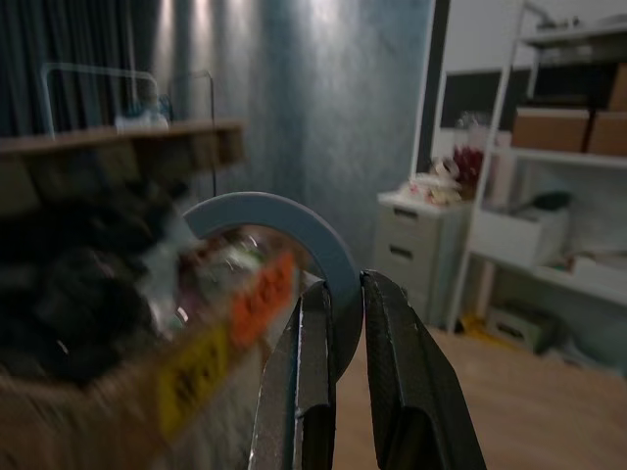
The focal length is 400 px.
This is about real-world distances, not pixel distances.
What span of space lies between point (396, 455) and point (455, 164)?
4.916 feet

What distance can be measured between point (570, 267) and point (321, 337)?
52.53 inches

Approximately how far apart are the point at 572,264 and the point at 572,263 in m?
0.011

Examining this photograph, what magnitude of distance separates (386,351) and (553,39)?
4.714ft

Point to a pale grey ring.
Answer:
(295, 241)

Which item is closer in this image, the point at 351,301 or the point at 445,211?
the point at 351,301

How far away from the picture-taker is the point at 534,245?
1.169m

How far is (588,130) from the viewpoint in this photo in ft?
3.581

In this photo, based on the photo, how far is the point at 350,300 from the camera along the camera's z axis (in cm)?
10.2

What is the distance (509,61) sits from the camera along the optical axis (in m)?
1.192

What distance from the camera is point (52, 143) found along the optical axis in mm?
316

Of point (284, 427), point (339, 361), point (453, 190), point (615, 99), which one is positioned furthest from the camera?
point (453, 190)

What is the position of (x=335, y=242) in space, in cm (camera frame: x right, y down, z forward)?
(0.6, 0.3, 10.4)

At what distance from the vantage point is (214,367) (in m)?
0.273

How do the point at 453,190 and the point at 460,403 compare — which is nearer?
the point at 460,403

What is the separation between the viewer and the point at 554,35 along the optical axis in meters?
1.144

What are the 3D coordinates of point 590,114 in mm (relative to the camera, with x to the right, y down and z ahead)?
(759, -321, 1075)

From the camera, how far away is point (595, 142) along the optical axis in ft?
3.524
